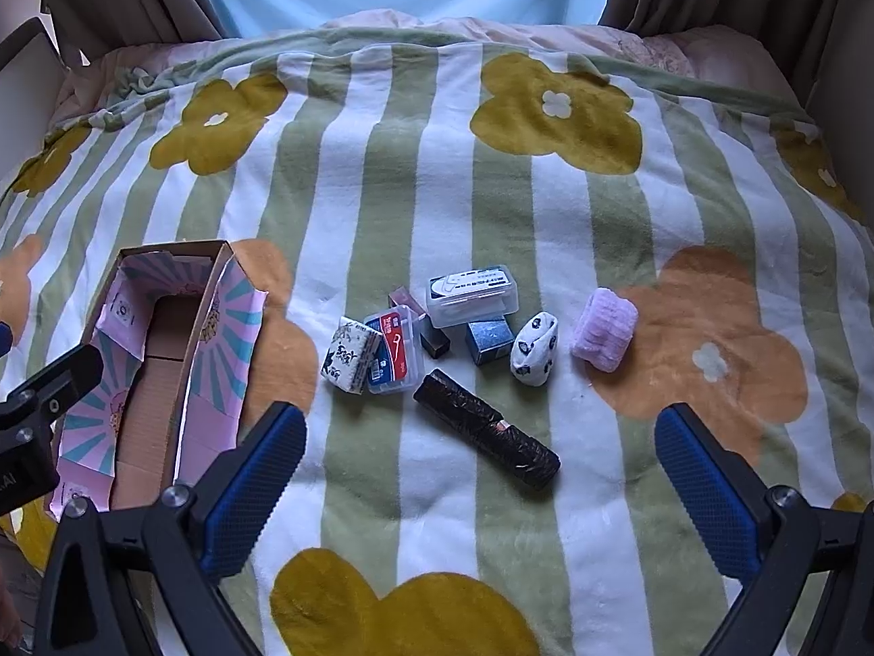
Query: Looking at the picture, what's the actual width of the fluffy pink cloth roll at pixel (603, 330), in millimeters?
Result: 56
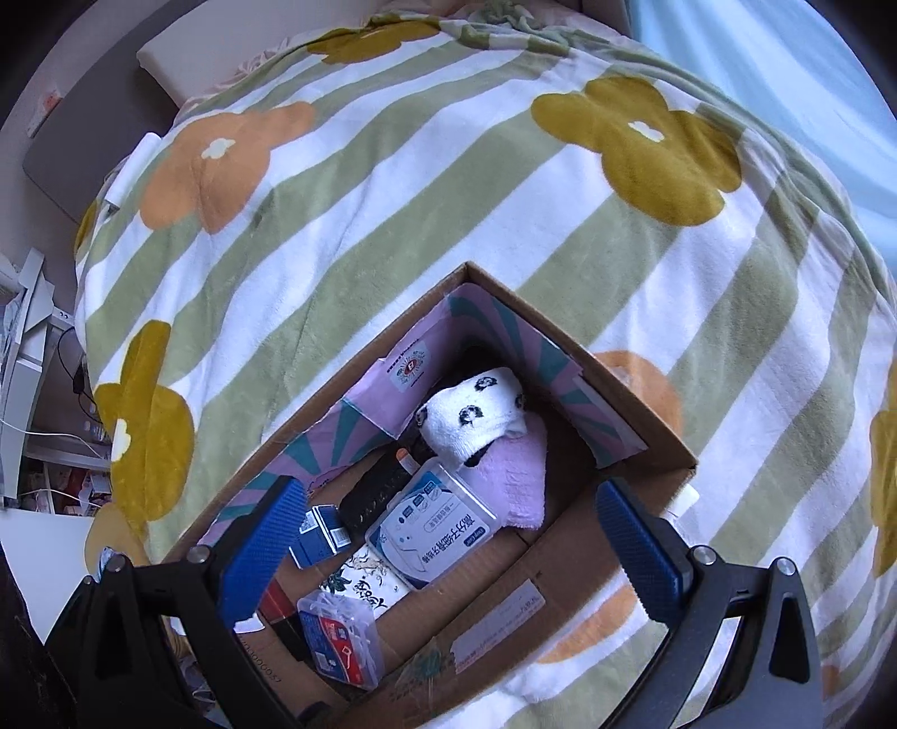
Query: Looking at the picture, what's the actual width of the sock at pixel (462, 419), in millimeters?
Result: 37
